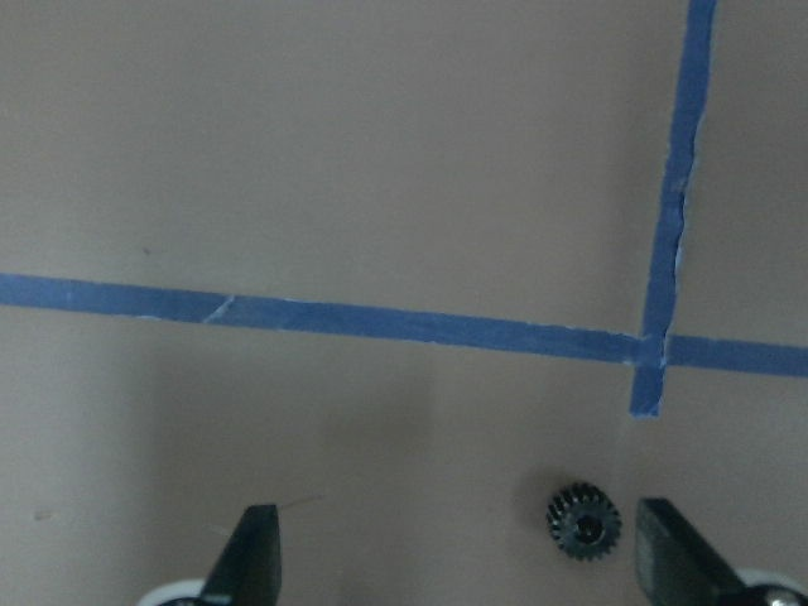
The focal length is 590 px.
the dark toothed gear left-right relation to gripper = Right.
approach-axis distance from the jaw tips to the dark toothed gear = 3 cm.
